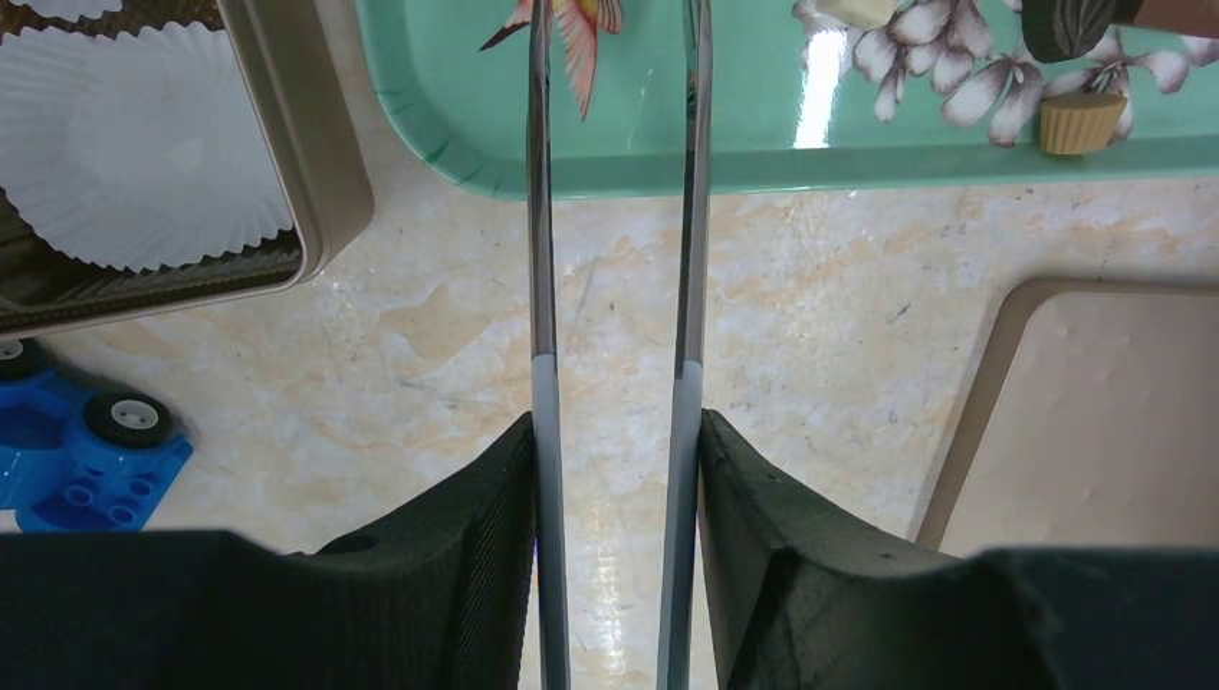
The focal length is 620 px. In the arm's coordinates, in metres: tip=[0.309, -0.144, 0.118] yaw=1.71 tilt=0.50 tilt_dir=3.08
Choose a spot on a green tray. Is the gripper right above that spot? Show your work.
Green tray: at (801, 137)
Spot straight below the gripper: (592, 297)
Gap right in the picture ≈ 0.074 m
Gap up in the picture ≈ 0.060 m
Picture right, in the arm's axes = (cos(yaw), sin(yaw)) = (cos(1.71), sin(1.71)) = (-0.139, 0.990)
Picture up, in the arm's axes = (-sin(yaw), cos(yaw)) = (-0.990, -0.139)
Move = gap right * picture right + gap up * picture up = 0.074 * (-0.139, 0.990) + 0.060 * (-0.990, -0.139) = (-0.070, 0.065) m
New position = tip + move = (0.309, -0.144) + (-0.070, 0.065) = (0.239, -0.079) m
Distance to move = sqrt((-0.070)^2 + 0.065^2) = 0.096 m
Lined up (within 0.02 m)? 0.096 >= 0.02, so no
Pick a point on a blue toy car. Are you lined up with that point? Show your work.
Blue toy car: at (95, 452)
Spot straight below the gripper: (592, 297)
Gap right in the picture ≈ -0.179 m
Gap up in the picture ≈ -0.043 m
Picture right, in the arm's axes = (cos(yaw), sin(yaw)) = (cos(1.71), sin(1.71)) = (-0.139, 0.990)
Picture up, in the arm's axes = (-sin(yaw), cos(yaw)) = (-0.990, -0.139)
Move = gap right * picture right + gap up * picture up = -0.179 * (-0.139, 0.990) + (-0.043) * (-0.990, -0.139) = (0.067, -0.171) m
New position = tip + move = (0.309, -0.144) + (0.067, -0.171) = (0.376, -0.315) m
Distance to move = sqrt(0.067^2 + (-0.171)^2) = 0.184 m
Lined up (within 0.02 m)? 0.184 >= 0.02, so no
